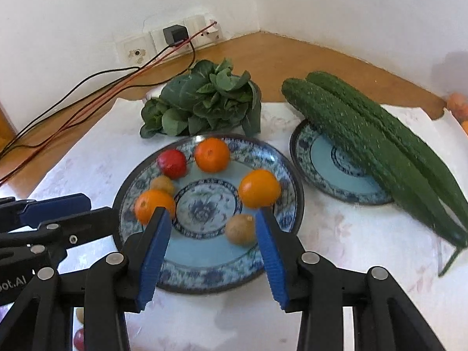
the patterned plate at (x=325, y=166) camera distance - 0.225 meters
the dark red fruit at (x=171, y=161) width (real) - 0.028 meters
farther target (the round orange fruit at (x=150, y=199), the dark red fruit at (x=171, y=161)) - the dark red fruit
